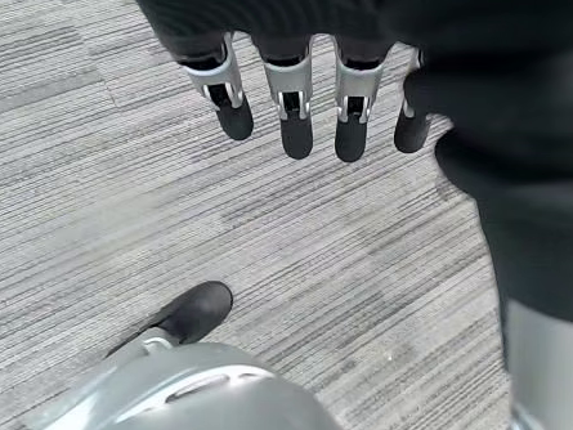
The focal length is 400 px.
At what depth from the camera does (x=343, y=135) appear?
0.576ft

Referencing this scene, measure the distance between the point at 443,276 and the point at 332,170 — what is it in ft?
0.824

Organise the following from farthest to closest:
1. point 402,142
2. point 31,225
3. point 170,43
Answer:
1. point 31,225
2. point 402,142
3. point 170,43

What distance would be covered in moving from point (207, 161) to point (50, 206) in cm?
20.6

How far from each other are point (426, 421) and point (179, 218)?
469mm

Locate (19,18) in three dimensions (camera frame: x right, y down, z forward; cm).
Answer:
(-37.0, -27.6, 60.5)

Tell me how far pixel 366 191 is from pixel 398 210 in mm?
63

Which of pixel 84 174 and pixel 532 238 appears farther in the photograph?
pixel 84 174

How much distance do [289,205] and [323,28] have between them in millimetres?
535

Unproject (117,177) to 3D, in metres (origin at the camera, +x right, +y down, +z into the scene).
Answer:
(-0.229, -0.053, 0.583)

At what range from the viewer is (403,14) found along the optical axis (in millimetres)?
60

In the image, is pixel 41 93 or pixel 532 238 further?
pixel 41 93

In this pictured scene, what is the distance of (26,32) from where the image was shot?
1.977 feet

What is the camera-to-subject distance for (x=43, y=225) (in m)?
0.555

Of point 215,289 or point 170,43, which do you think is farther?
point 215,289

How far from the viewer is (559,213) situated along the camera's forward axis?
59 millimetres

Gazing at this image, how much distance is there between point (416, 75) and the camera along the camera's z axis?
0.246 ft

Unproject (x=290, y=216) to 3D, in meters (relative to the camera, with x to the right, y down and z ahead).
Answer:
(0.007, 0.002, 0.613)

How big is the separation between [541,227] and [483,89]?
26 mm

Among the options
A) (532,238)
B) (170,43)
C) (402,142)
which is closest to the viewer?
(532,238)

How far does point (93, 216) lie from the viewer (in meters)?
0.567

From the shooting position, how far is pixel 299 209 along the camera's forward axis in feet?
2.028

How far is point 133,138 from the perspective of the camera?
23.53 inches
